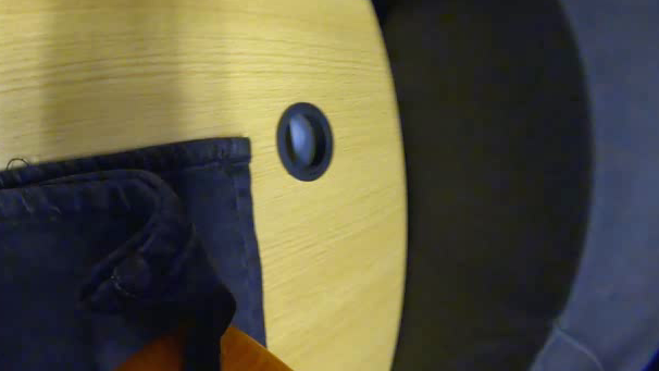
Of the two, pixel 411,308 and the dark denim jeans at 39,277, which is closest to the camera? the dark denim jeans at 39,277
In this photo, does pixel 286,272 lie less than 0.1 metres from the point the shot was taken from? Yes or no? no
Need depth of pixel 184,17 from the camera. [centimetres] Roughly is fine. 16 centimetres
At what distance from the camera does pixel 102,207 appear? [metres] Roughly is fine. 0.13 metres
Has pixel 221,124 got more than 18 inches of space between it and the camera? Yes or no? no
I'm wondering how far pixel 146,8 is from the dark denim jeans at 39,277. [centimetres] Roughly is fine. 17 centimetres
